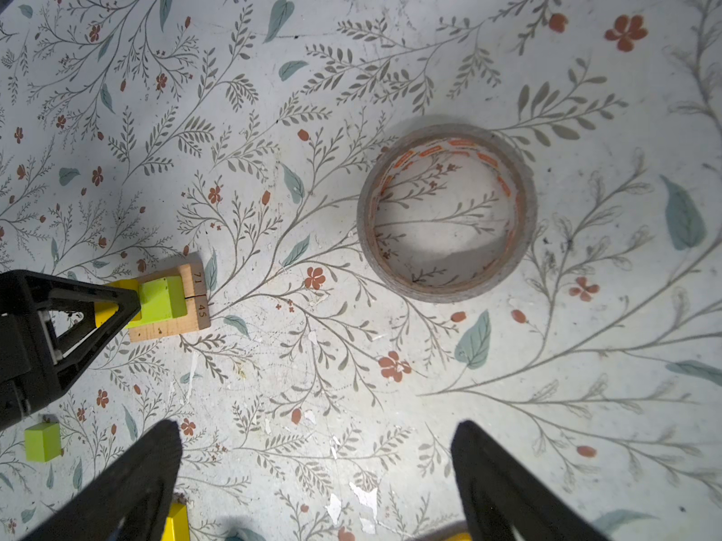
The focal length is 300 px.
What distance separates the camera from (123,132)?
251 mm

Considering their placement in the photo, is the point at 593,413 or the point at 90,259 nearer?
the point at 593,413

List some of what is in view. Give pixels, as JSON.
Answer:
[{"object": "clear tape roll", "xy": [448, 213]}]

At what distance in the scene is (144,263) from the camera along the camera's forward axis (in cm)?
24.7

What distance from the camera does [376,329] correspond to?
0.204 m

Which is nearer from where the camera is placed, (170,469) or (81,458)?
(170,469)

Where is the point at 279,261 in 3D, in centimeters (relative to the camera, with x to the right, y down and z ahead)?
(-6.2, -0.6, 21.9)

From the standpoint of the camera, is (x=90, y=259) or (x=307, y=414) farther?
(x=90, y=259)

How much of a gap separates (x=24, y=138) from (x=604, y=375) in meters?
0.545

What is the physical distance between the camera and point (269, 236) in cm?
22.0

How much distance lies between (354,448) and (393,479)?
0.029m

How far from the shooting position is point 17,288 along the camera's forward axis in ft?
0.412

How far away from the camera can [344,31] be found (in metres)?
0.206

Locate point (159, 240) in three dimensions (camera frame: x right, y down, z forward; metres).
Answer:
(-0.177, -0.024, 0.243)

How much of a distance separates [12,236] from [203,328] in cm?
29.1

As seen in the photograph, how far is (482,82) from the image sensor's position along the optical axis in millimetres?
189

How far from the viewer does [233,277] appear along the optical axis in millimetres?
227

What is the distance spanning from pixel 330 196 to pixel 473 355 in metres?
0.130
